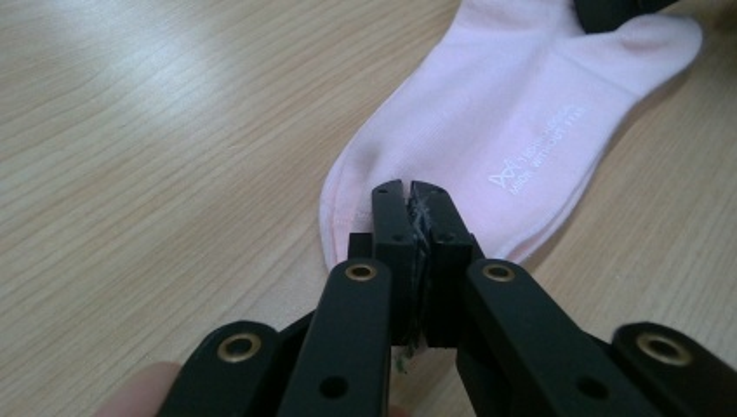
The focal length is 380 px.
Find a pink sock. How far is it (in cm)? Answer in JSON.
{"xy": [492, 127], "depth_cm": 12.8}
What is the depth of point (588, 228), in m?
0.122
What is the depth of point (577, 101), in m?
0.139
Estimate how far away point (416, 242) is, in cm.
8.1
